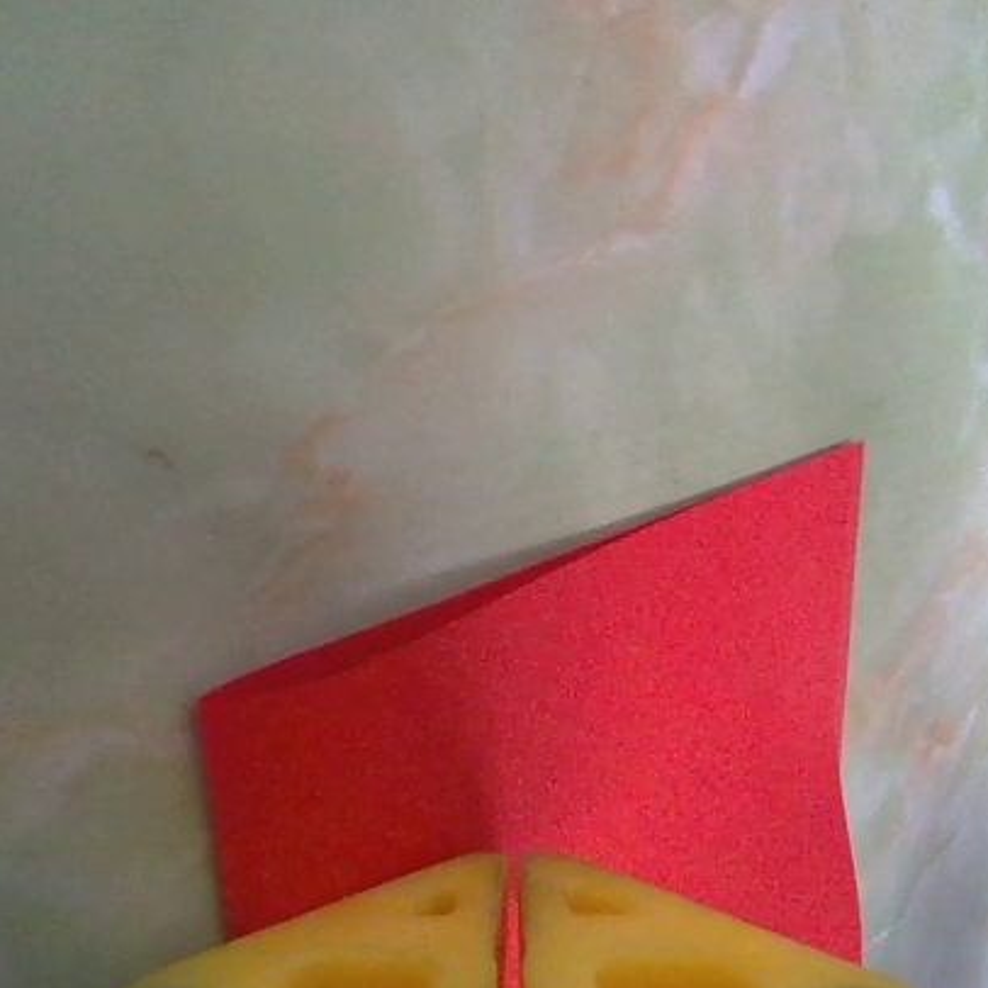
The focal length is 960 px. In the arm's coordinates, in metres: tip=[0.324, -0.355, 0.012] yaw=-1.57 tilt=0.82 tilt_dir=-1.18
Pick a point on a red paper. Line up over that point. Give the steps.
Red paper: pixel (626, 706)
Going straight down, the gripper lands at: (509, 840)
Error right in the image ≈ 0.016 m
Error up in the image ≈ 0.010 m
Image right, in the arm's axes = (cos(yaw), sin(yaw)) = (cos(-1.57), sin(-1.57)) = (0.001, -1.000)
Image up, in the arm's axes = (-sin(yaw), cos(yaw)) = (1.000, 0.001)
Move = error right × image right + error up × image up = 0.016 × (0.001, -1.000) + 0.010 × (1.000, 0.001) = (0.010, -0.016) m
Goal = tip + move = (0.324, -0.355) + (0.010, -0.016) = (0.334, -0.371) m
Distance to move = √(0.010² + (-0.016)²) = 0.019 m
Already lined up (within 0.02 m)? 0.019 < 0.02, so yes
